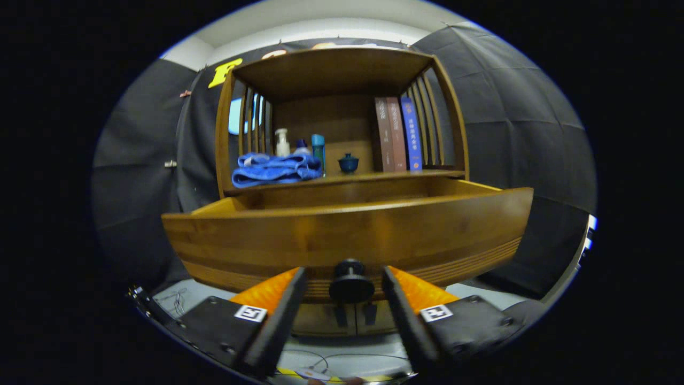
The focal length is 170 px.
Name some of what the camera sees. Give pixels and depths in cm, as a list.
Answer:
- folded blue towel [274,168]: 32.9 cm
- small blue lidded cup [348,163]: 54.2 cm
- white pump bottle [282,143]: 50.6 cm
- teal bottle [318,149]: 50.7 cm
- countertop [443,173]: 32.0 cm
- inner back wall [342,192]: 39.4 cm

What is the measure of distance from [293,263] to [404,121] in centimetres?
51.0

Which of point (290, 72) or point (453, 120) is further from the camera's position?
point (290, 72)

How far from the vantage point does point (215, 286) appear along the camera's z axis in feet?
0.507

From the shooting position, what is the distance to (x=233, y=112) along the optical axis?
2.700 ft

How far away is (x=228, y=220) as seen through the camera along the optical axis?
0.142m

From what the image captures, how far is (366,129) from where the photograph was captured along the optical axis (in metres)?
0.624

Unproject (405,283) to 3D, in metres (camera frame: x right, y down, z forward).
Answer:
(0.043, 0.070, 0.108)

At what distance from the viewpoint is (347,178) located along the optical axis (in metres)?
0.334

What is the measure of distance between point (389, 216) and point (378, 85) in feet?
2.027

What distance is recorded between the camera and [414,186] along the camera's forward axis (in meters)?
0.400

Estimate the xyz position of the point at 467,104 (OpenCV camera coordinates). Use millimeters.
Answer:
(673, -605, 648)

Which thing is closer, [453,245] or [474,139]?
[453,245]

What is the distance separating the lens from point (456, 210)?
142mm

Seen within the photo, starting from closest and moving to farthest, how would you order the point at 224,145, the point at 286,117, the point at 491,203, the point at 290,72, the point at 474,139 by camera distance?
the point at 491,203 → the point at 224,145 → the point at 290,72 → the point at 286,117 → the point at 474,139

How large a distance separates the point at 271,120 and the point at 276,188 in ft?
1.480

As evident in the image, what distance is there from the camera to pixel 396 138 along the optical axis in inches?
18.81

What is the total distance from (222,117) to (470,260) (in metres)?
0.532
